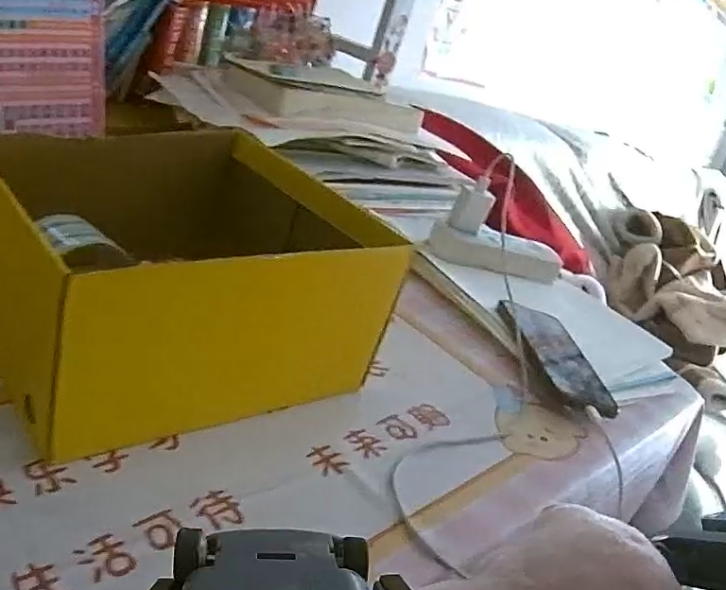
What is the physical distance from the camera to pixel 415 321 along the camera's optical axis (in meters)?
0.646

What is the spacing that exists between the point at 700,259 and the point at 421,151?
1.362 meters

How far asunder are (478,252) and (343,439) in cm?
38.8

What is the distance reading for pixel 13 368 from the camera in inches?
14.59

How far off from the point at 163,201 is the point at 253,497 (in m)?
0.284

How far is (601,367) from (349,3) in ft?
2.729

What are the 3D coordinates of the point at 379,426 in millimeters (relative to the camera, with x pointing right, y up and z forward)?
(12, -91, 483)

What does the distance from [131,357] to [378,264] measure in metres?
0.169

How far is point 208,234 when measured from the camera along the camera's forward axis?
2.009 feet

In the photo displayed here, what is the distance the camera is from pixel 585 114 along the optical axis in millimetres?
2096

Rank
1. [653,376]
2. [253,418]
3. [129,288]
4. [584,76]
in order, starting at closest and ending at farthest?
1. [129,288]
2. [253,418]
3. [653,376]
4. [584,76]

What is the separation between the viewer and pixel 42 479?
0.336m

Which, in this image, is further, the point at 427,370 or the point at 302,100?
the point at 302,100

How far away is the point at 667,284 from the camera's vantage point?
5.955 ft

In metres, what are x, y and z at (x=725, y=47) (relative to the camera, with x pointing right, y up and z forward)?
(1.575, 1.127, 2.648)

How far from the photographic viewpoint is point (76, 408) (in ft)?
1.111

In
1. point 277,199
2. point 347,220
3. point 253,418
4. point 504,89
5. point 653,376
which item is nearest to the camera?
point 253,418

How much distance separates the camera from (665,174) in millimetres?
2326

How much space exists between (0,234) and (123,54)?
52.8 cm

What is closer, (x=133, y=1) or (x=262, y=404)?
(x=262, y=404)

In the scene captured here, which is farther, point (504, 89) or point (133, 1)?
point (504, 89)

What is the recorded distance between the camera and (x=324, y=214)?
518 mm

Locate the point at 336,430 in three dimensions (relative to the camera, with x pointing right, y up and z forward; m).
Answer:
(-0.018, -0.090, 0.461)
